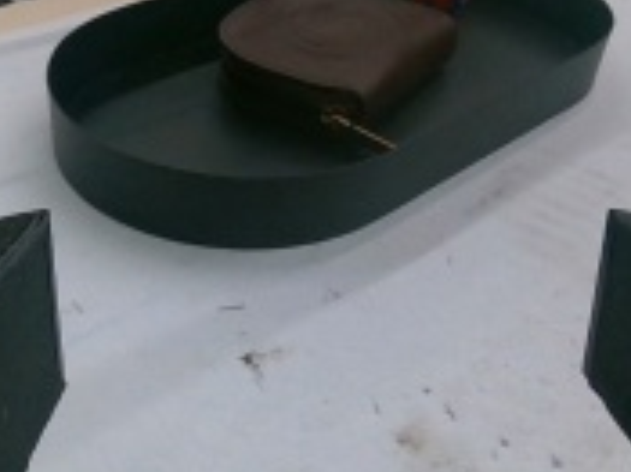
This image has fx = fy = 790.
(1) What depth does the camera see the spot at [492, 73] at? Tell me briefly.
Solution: Looks like 39.9 centimeters.
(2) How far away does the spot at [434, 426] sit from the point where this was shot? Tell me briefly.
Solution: I'd say 21.8 centimeters.
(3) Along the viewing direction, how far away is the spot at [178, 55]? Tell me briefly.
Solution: 37.4 centimeters from the camera.
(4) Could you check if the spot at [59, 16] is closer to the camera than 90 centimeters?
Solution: yes
